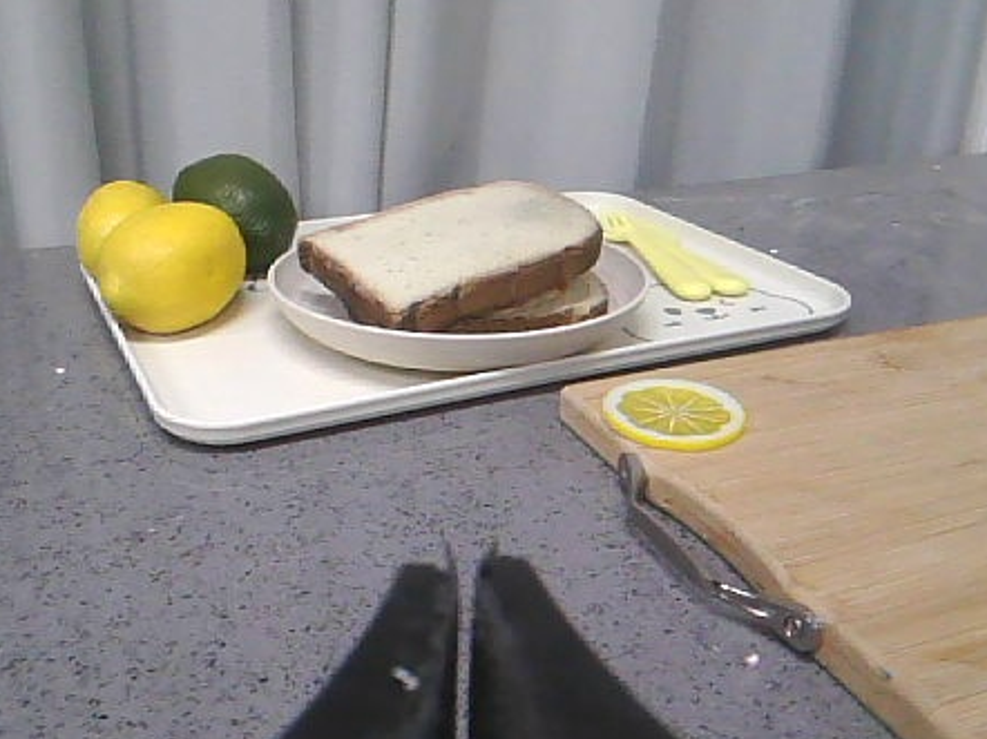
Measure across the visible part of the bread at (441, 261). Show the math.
Actual span: about 14.0 cm
Edge pixels: (336, 295), (587, 214)
Apparent span = sqrt((587 - 336)^2 + (295 - 214)^2) = 264 px
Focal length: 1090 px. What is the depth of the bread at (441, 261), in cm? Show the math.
Distance = focal length * actual span / apparent span = 1090 * 14.0 / 264 = 57.8 cm
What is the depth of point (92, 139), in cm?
71.2
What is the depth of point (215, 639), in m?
0.34
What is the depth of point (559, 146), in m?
0.87
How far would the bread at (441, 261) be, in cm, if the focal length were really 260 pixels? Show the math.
Distance = focal length * actual span / apparent span = 260 * 14.0 / 264 = 13.8 cm
